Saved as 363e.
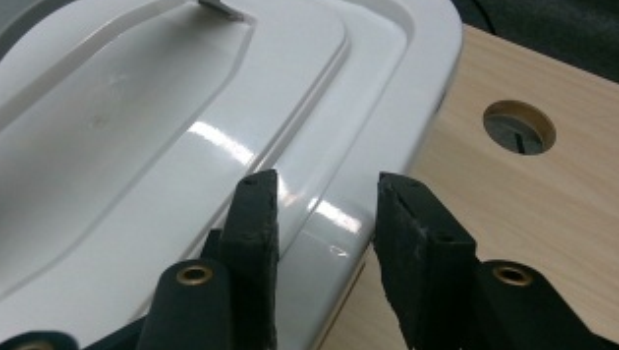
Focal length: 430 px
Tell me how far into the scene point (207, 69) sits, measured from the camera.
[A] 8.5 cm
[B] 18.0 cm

[B] 18.0 cm

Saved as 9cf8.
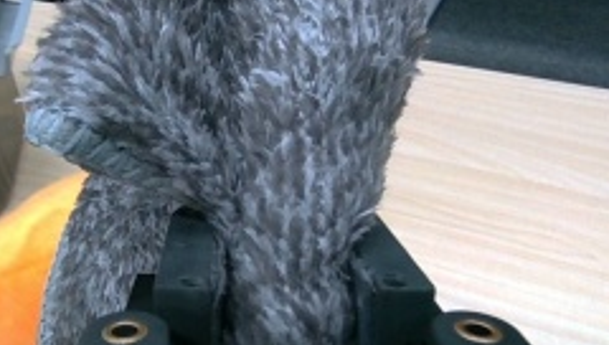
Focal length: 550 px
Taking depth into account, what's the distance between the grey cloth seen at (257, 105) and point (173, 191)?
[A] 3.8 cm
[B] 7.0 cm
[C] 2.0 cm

[C] 2.0 cm

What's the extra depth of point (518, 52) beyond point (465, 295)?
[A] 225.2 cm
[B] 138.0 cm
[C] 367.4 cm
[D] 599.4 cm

[B] 138.0 cm

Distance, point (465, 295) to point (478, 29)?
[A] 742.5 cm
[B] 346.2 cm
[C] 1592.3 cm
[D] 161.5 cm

[D] 161.5 cm

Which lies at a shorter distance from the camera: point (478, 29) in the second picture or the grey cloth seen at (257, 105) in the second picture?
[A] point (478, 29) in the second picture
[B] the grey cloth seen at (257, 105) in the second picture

[B] the grey cloth seen at (257, 105) in the second picture

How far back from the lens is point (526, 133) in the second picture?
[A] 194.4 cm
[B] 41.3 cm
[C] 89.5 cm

[B] 41.3 cm

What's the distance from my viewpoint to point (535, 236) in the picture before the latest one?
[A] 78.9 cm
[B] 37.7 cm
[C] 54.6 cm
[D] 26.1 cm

[D] 26.1 cm

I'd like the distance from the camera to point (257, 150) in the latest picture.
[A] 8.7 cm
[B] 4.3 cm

[A] 8.7 cm

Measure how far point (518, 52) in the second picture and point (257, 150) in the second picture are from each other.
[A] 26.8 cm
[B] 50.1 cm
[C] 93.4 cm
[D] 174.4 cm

[D] 174.4 cm

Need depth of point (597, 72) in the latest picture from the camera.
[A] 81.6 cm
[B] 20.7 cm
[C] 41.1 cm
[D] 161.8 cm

[D] 161.8 cm

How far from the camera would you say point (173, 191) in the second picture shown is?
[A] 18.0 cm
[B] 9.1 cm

[B] 9.1 cm

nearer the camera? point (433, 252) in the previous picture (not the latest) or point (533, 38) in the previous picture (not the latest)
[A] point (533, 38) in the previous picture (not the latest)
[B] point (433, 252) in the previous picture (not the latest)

[B] point (433, 252) in the previous picture (not the latest)

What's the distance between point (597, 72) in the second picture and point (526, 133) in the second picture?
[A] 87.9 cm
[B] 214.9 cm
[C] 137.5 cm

[C] 137.5 cm

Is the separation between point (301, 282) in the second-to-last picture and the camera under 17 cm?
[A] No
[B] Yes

[B] Yes

